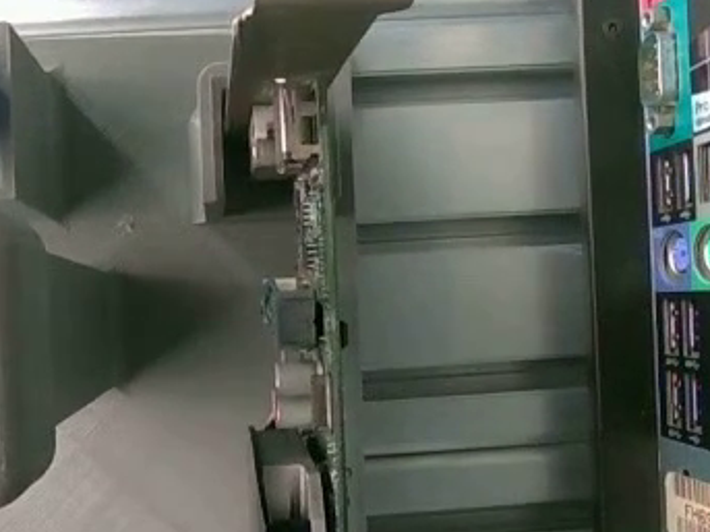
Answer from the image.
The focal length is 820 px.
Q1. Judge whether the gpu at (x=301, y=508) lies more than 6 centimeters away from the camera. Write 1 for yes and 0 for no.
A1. 1

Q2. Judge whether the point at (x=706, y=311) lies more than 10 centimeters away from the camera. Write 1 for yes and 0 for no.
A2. 1

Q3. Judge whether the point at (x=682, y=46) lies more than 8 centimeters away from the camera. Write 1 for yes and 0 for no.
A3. 1

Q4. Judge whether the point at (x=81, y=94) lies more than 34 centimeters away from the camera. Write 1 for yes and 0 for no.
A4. 0

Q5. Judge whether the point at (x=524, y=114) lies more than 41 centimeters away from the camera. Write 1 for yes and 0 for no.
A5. 0

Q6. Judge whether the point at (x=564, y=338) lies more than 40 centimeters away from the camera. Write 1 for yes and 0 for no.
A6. 0

